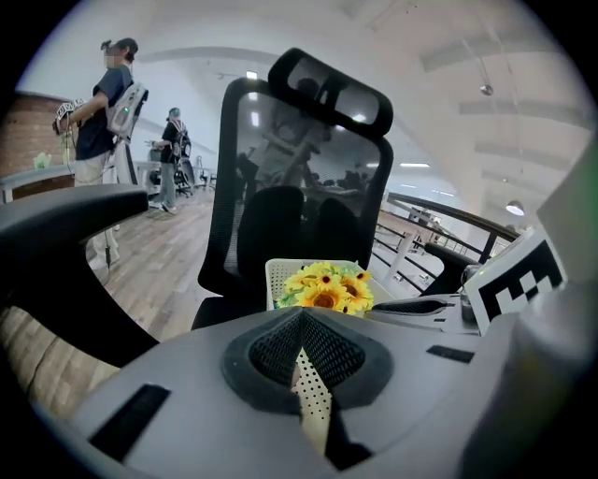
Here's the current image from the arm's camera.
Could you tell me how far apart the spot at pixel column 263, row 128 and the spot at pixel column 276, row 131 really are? 3.0 cm
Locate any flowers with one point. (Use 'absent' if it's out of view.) column 326, row 289
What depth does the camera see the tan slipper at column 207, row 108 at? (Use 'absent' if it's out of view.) absent
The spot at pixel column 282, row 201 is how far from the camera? 31.6 cm
